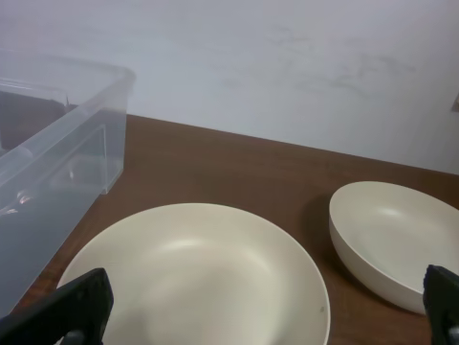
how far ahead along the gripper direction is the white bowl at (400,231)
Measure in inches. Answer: 11.2in or so.
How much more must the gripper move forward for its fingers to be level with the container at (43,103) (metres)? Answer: I'd say 0.336m.
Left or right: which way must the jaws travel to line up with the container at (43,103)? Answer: Left, no doubt.
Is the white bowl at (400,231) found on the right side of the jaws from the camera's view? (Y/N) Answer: Y
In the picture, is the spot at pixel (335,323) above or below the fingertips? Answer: The spot at pixel (335,323) appears below the fingertips in the picture.
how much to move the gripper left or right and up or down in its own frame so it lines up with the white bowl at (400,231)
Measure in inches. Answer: Shift 7.5in to the right and 7.2in down.
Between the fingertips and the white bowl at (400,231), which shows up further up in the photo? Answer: In the photo, the white bowl at (400,231) appears further up.
